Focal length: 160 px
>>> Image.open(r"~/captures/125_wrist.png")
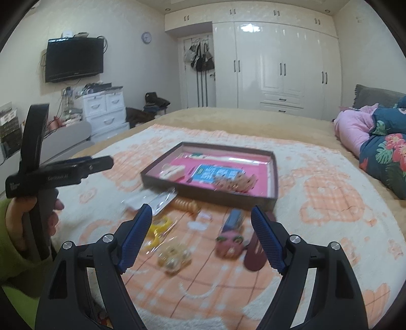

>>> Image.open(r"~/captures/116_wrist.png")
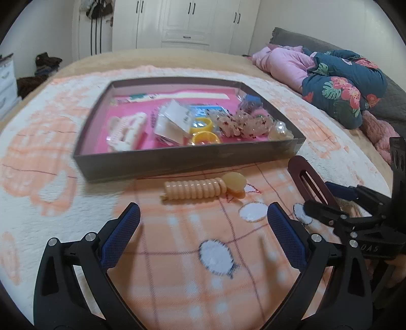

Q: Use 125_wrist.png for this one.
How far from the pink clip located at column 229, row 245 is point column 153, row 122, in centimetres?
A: roughly 104.3 centimeters
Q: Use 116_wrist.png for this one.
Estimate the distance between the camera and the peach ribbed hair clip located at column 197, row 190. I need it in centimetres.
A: roughly 14.0 centimeters
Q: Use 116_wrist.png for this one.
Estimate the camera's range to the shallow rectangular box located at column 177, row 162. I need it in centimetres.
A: roughly 15.1 centimeters
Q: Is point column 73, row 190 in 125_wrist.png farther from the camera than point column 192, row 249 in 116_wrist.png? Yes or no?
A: yes
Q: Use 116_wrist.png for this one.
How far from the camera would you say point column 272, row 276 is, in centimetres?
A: roughly 9.3 centimeters
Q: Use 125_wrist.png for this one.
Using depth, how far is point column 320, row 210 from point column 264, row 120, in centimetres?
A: roughly 95.1 centimeters
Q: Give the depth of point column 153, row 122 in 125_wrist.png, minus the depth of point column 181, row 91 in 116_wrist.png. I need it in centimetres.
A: 74.7 centimeters
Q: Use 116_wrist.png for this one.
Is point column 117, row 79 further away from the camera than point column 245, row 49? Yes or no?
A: no
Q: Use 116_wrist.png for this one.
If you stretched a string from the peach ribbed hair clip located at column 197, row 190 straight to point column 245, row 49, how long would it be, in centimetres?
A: roughly 305.9 centimeters
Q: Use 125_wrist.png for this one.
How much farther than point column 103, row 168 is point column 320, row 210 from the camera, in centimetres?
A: roughly 7.6 centimeters
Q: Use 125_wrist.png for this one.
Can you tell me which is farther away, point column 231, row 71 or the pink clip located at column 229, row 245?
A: point column 231, row 71
